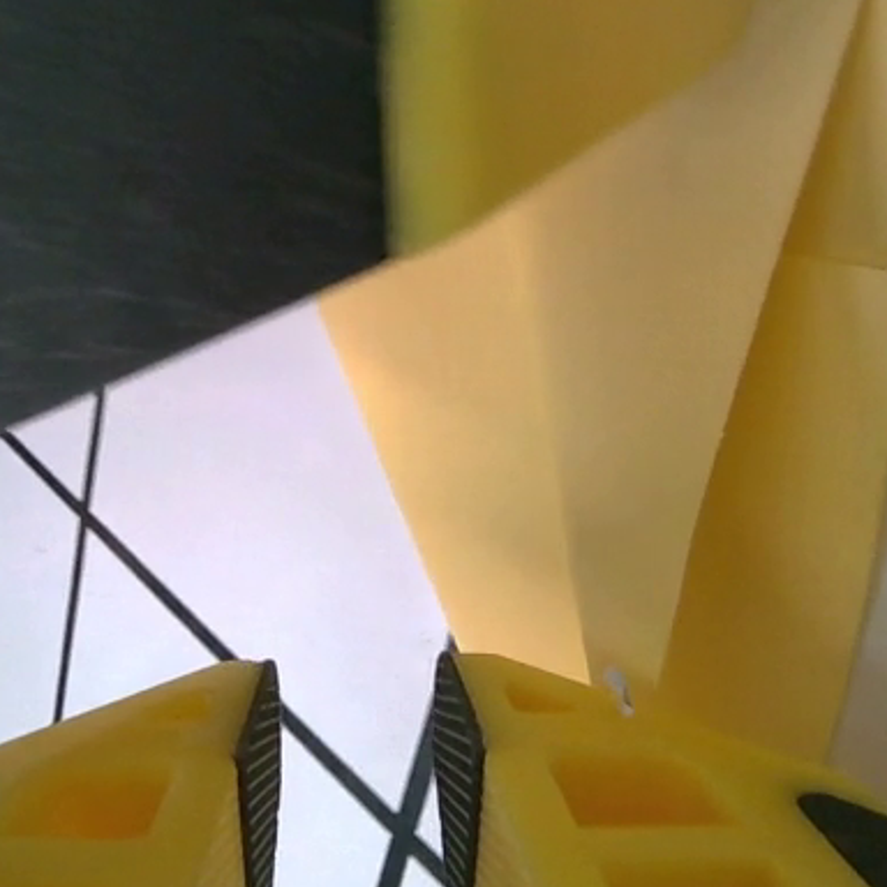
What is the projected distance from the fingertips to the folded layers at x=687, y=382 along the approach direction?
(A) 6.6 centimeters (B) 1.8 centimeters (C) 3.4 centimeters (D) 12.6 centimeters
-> B
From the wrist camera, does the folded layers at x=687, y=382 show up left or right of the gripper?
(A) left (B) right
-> B
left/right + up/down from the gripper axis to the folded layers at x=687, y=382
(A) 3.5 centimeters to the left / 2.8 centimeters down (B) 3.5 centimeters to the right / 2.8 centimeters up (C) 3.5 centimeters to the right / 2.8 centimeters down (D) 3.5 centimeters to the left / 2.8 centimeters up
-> B
